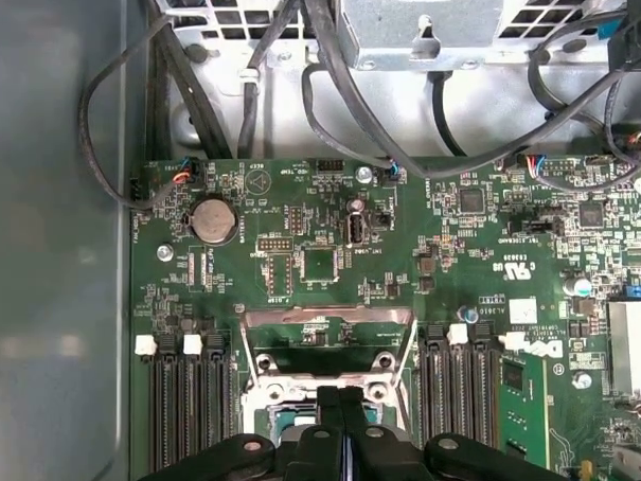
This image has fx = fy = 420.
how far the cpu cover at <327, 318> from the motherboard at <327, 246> 3.4 cm
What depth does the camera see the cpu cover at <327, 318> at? 19.7 cm
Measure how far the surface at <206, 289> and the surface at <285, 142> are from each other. 8.4 cm
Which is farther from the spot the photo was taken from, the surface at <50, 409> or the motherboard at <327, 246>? The motherboard at <327, 246>
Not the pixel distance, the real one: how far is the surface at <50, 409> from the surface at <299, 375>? 9.5 cm
